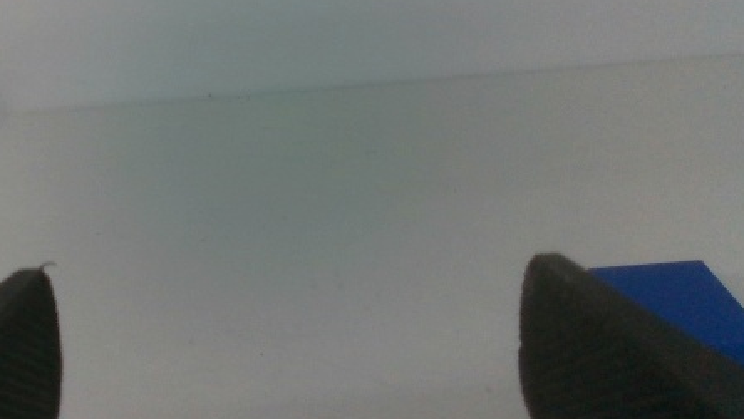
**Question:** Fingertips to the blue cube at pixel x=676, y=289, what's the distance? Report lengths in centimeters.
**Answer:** 25.4 cm

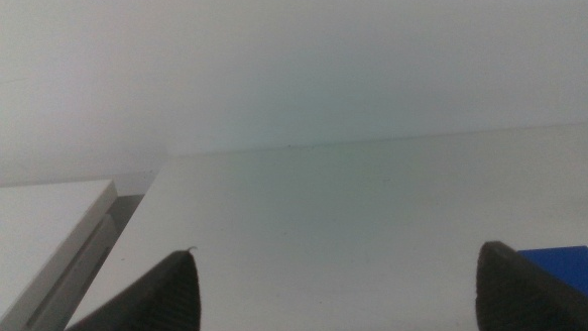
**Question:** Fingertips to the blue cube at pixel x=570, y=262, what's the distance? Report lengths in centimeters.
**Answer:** 25.5 cm

